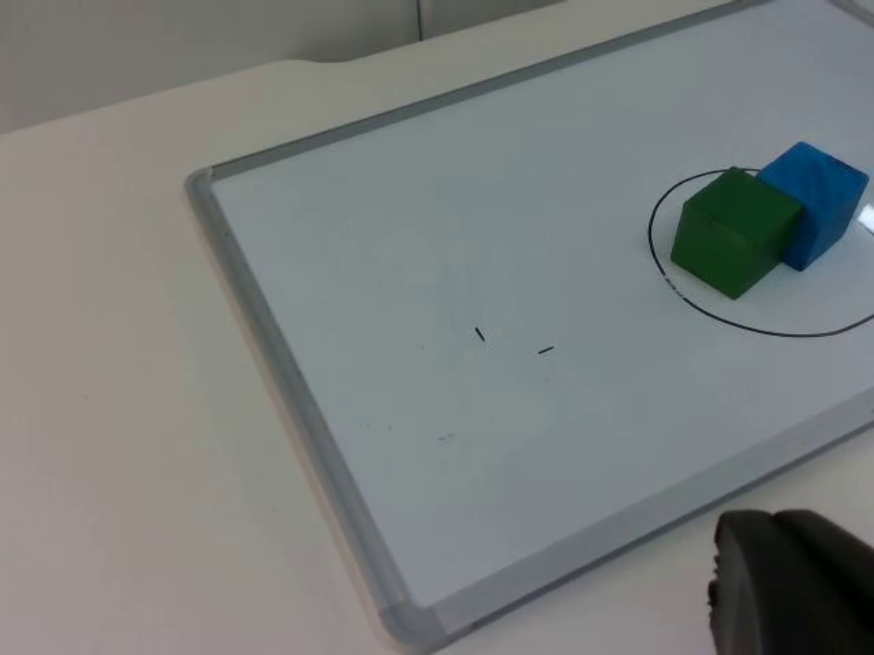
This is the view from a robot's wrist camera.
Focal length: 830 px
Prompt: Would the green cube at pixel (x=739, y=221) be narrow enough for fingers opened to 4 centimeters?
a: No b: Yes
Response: a: No

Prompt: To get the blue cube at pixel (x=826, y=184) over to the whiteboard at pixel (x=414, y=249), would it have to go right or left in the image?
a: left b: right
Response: a: left

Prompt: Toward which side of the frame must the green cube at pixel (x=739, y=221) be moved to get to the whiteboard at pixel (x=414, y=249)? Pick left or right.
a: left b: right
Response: a: left

